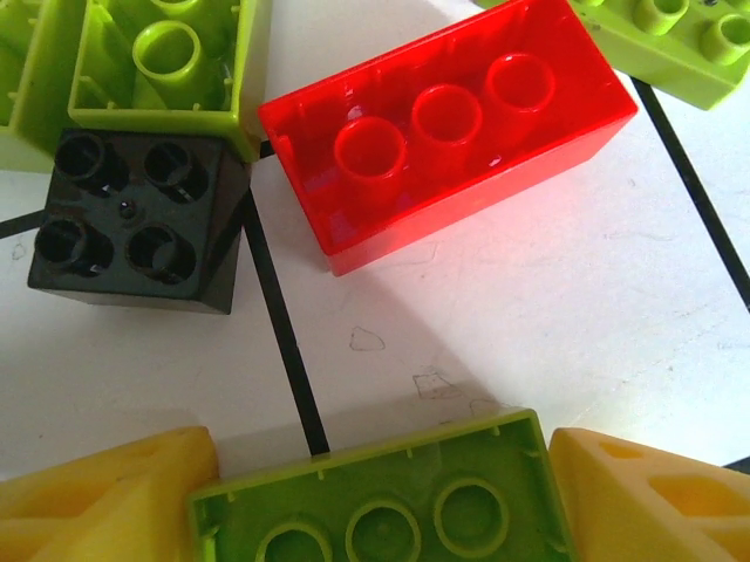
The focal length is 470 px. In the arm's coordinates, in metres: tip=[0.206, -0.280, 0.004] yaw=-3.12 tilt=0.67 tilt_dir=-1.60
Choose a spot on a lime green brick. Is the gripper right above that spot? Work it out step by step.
Lime green brick: pixel (375, 520)
Going straight down, the gripper lands at: (379, 452)
Gap right in the image ~ -0.001 m
Gap up in the image ~ -0.010 m
Image right, in the arm's axes = (cos(yaw), sin(yaw)) = (cos(-3.12), sin(-3.12)) = (-1.000, -0.022)
Image up, in the arm's axes = (-sin(yaw), cos(yaw)) = (0.022, -1.000)
Move = gap right * image right + gap up * image up = -0.001 * (-1.000, -0.022) + (-0.010) * (0.022, -1.000) = (0.001, 0.010) m
New position = tip + move = (0.206, -0.280) + (0.001, 0.010) = (0.207, -0.270) m
Length of the move = sqrt(0.001**2 + 0.010**2) = 0.010 m
Lined up (within 0.02 m)? 0.010 < 0.02, so yes
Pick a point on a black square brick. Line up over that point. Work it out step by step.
Black square brick: pixel (135, 224)
Going straight down, the gripper lands at: (379, 452)
Gap right in the image ~ -0.045 m
Gap up in the image ~ 0.042 m
Image right, in the arm's axes = (cos(yaw), sin(yaw)) = (cos(-3.12), sin(-3.12)) = (-1.000, -0.022)
Image up, in the arm's axes = (-sin(yaw), cos(yaw)) = (0.022, -1.000)
Move = gap right * image right + gap up * image up = -0.045 * (-1.000, -0.022) + 0.042 * (0.022, -1.000) = (0.046, -0.041) m
New position = tip + move = (0.206, -0.280) + (0.046, -0.041) = (0.252, -0.321) m
Length of the move = sqrt(0.046**2 + (-0.041)**2) = 0.062 m
Lined up before moving (within 0.02 m)? 0.062 >= 0.02, so no
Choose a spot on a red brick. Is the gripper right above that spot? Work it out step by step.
Red brick: pixel (445, 130)
Going straight down, the gripper lands at: (379, 452)
Gap right in the image ~ 0.012 m
Gap up in the image ~ 0.061 m
Image right, in the arm's axes = (cos(yaw), sin(yaw)) = (cos(-3.12), sin(-3.12)) = (-1.000, -0.022)
Image up, in the arm's axes = (-sin(yaw), cos(yaw)) = (0.022, -1.000)
Move = gap right * image right + gap up * image up = 0.012 * (-1.000, -0.022) + 0.061 * (0.022, -1.000) = (-0.011, -0.061) m
New position = tip + move = (0.206, -0.280) + (-0.011, -0.061) = (0.195, -0.341) m
Length of the move = sqrt((-0.011)**2 + (-0.061)**2) = 0.062 m
Lined up (within 0.02 m)? 0.062 >= 0.02, so no
